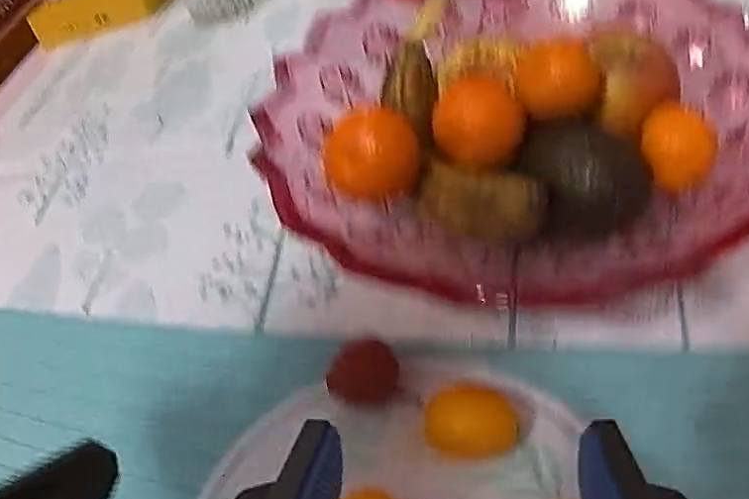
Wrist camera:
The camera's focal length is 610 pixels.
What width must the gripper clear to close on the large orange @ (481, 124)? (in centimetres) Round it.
4
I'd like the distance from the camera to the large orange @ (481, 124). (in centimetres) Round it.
26
